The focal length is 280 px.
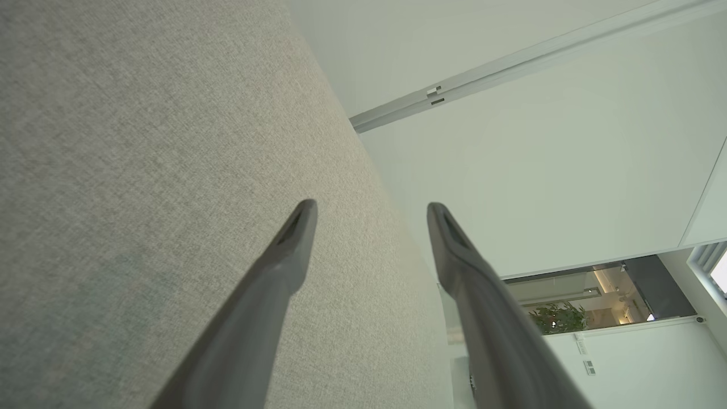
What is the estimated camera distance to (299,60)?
11.18 inches

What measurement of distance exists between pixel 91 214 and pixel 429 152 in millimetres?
771

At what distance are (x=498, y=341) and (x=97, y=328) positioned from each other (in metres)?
0.136

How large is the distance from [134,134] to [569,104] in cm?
83.0

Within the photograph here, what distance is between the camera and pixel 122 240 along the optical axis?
11.1 cm

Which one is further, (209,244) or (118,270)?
(209,244)

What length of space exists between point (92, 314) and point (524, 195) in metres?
0.988

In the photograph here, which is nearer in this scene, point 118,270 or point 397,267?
point 118,270

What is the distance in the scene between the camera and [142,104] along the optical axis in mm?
128

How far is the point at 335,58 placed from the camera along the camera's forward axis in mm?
638

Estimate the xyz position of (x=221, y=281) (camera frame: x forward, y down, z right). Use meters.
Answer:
(0.148, 0.046, -0.076)

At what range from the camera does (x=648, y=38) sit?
54.3 cm

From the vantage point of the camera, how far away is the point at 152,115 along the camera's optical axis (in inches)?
5.15

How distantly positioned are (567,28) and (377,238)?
0.586 m

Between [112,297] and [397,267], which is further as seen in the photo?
[397,267]

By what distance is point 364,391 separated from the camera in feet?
0.838

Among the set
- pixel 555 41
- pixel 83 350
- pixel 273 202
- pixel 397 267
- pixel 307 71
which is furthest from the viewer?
pixel 555 41

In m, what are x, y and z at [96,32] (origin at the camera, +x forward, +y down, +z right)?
(0.114, -0.071, -0.116)

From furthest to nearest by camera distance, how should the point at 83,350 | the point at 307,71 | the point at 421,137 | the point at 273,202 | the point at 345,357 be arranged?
1. the point at 421,137
2. the point at 307,71
3. the point at 345,357
4. the point at 273,202
5. the point at 83,350

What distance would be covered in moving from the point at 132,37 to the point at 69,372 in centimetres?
14.3

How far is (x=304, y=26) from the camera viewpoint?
1.954 feet

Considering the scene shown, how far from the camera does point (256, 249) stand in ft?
0.568

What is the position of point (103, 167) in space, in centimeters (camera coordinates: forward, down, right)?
(10.9, -1.1, -10.5)
